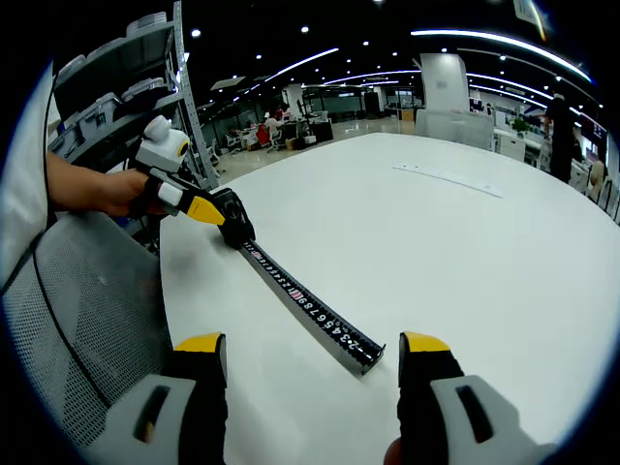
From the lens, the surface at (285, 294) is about 21.1 centimetres away.
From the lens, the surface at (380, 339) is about 15.6 centimetres away.
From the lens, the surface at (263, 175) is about 61.8 centimetres away.
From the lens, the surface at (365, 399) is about 11.5 centimetres away.
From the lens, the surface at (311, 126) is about 444.6 centimetres away.
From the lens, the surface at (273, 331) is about 18.1 centimetres away.
